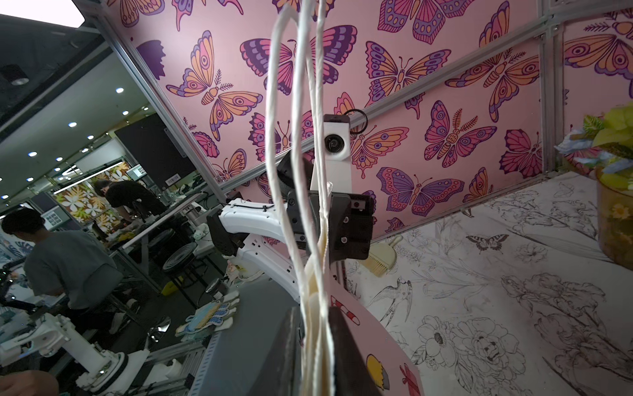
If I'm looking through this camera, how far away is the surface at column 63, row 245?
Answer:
1888 mm
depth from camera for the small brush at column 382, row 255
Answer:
719 mm
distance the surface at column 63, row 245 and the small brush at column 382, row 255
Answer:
2620 mm
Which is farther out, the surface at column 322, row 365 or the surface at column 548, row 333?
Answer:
The surface at column 548, row 333
